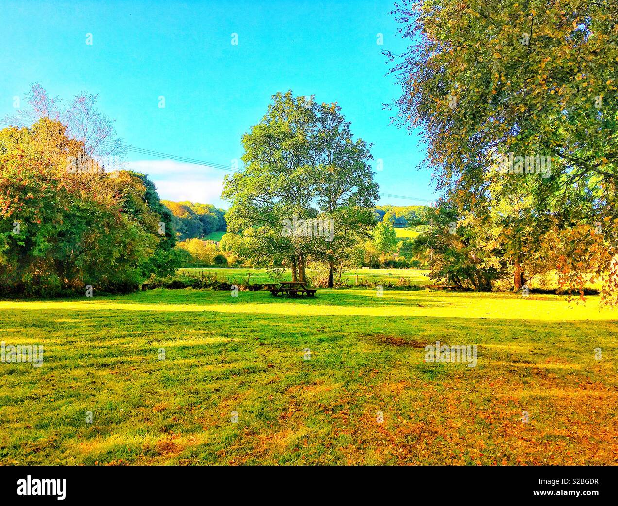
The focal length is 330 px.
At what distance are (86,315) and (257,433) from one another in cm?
1205

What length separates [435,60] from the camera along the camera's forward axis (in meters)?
6.89

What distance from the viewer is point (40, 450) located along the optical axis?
12.3 feet

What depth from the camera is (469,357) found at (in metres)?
7.98

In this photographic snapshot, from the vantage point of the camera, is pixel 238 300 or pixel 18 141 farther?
pixel 18 141

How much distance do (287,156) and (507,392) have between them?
1009 inches

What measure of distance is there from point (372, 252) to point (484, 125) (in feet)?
160

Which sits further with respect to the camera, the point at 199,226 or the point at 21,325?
the point at 199,226

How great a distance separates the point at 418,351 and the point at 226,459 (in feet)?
20.0

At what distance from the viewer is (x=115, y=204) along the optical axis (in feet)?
75.3

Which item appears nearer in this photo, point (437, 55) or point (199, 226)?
point (437, 55)

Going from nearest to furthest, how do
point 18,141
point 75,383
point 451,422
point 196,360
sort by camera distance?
point 451,422 < point 75,383 < point 196,360 < point 18,141

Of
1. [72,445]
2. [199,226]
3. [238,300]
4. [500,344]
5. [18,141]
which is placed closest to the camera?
[72,445]

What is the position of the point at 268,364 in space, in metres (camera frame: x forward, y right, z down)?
(7.13, -0.89, 2.43)

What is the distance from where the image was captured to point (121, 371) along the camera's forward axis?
6.54 meters

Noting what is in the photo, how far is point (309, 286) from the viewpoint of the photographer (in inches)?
1069

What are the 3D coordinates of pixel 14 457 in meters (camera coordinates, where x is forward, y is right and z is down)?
(3.60, -3.25, 2.26)

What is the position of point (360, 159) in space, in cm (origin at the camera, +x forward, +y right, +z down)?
(2901, 461, -836)

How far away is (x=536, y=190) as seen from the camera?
7.17m

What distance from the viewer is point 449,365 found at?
7.35m

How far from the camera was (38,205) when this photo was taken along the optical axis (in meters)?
18.4

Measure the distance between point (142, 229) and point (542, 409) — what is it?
82.4 feet

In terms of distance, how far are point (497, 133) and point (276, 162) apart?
940 inches
